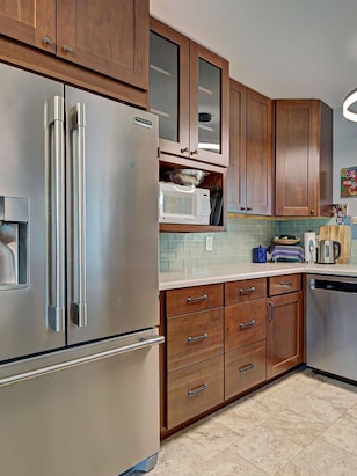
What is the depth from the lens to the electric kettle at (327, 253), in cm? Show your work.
Edge pixels: (317, 252), (341, 252)
Real span across the line of sight ~ 22.5 cm
Span in pixels = 341 - 317 = 24 px
Focal length ~ 330 px
Depth = focal length * real span / span in pixels = 330 * 22.5 / 24 = 309.4 cm
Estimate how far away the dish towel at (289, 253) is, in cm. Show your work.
Edge pixels: (269, 253), (304, 253)
Real span across the line of sight ~ 34.0 cm
Span in pixels = 304 - 269 = 35 px
Depth = focal length * real span / span in pixels = 330 * 34.0 / 35 = 320.6 cm
